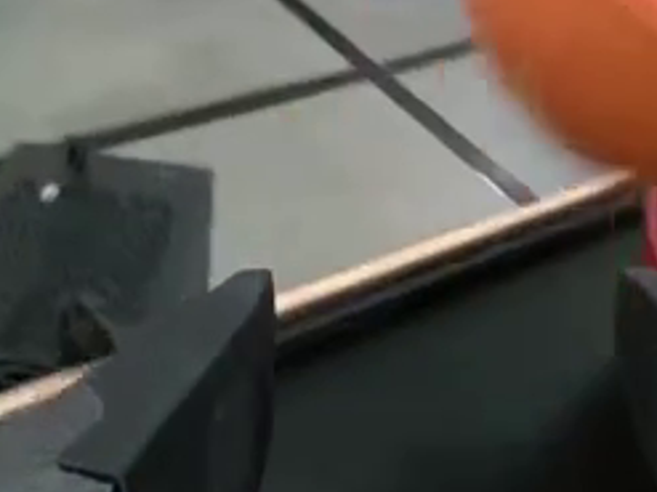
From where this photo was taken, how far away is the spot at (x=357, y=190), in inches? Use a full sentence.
Relative to the camera, the spot at (x=357, y=190) sits at a depth of 82.7 in.
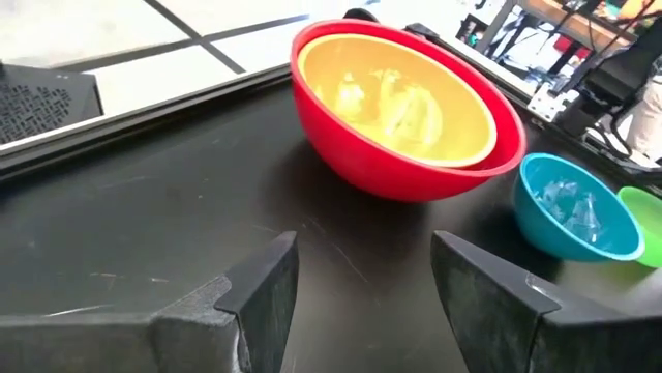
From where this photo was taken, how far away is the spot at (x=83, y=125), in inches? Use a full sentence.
Relative to the camera, the spot at (x=83, y=125) sits at a depth of 12.4 in.
